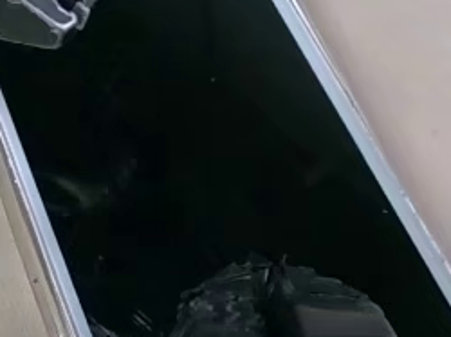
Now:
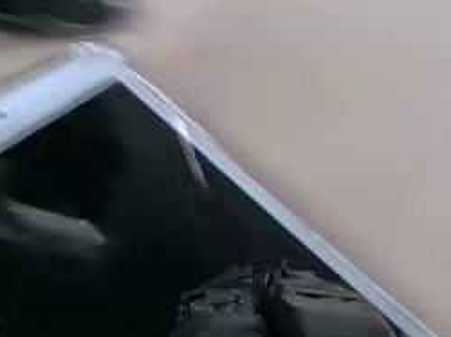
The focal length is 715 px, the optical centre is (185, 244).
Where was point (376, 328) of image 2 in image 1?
on the gripper
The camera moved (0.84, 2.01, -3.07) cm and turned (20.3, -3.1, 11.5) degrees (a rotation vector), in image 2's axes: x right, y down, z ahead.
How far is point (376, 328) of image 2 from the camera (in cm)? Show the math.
Same point in image 1: it moves with the camera, so can't triangulate
Estimated depth ≈ 7.4 cm
